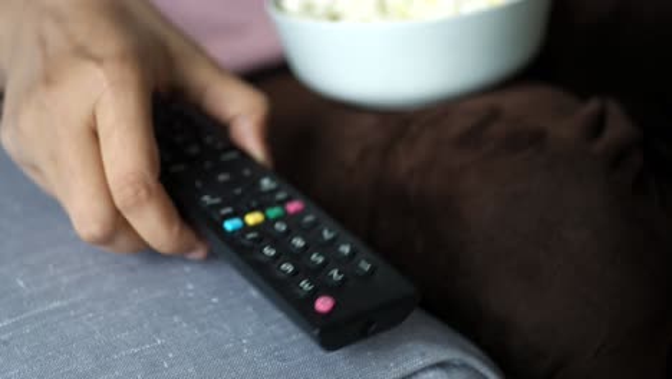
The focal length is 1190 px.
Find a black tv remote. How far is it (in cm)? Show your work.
Location: (277, 234)
Edges: (154, 111), (386, 329)
Apparent size = sqrt((386 - 154)^2 + (329 - 111)^2) = 318 px
True size ≈ 12.5 cm
Depth = focal length * true size / apparent size = 1190 * 12.5 / 318 = 46.8 cm
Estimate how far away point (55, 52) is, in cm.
49.7
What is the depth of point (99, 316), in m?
0.454
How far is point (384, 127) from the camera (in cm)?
56.4
